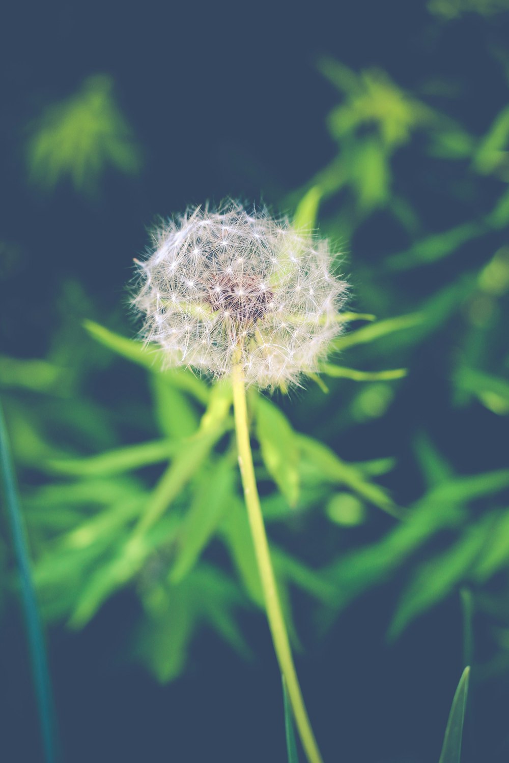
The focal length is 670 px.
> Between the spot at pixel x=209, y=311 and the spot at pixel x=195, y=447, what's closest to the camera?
The spot at pixel x=209, y=311.
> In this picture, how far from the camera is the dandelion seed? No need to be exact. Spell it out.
Thirteen centimetres.
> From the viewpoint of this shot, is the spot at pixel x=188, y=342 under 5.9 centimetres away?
No.
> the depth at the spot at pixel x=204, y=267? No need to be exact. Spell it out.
Fourteen centimetres.
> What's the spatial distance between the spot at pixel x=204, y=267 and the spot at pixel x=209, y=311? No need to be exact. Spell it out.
One centimetre.
